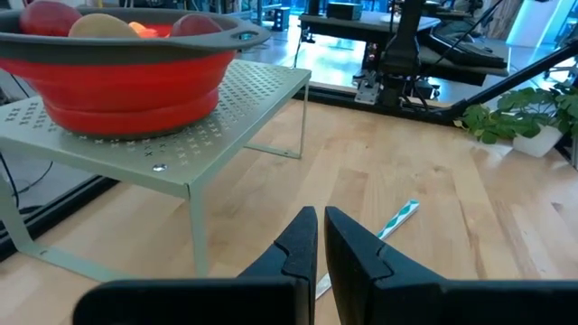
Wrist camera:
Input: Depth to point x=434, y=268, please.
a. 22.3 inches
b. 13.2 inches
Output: b.
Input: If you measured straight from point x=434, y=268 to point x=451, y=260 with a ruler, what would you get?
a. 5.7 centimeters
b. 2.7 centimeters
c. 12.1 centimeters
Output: b.
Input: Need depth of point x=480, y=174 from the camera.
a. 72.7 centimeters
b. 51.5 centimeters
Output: b.
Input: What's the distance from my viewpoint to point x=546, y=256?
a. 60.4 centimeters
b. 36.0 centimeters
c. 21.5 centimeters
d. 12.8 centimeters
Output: b.
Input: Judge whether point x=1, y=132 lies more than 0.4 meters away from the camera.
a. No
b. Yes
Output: a.
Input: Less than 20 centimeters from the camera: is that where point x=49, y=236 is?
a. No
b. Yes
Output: a.
